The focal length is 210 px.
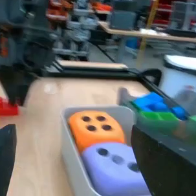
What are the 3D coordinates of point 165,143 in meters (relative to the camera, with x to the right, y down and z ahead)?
(0.025, 0.018, 0.088)

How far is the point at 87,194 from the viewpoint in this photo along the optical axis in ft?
0.80

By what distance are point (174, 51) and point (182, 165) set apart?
550.1cm

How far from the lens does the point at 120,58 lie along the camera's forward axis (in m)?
2.91

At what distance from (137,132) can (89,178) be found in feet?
0.61

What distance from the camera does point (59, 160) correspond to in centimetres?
36.6

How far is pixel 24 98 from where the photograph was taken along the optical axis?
0.45 metres

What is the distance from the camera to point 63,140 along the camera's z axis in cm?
36.0

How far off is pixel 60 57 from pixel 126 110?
2.03 m

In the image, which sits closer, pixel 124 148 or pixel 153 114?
pixel 124 148

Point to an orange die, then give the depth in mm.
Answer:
(96, 123), 343 mm

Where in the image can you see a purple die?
[110,164]

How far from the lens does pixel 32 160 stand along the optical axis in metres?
0.35

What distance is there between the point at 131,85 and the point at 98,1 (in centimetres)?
172.1

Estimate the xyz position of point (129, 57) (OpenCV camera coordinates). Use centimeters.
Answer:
(54.9, -73.8, 396.5)

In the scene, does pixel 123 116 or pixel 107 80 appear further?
pixel 107 80

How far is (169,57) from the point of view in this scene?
7.317 feet

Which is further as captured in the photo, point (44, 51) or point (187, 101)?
point (187, 101)

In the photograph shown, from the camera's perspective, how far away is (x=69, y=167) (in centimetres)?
32.9
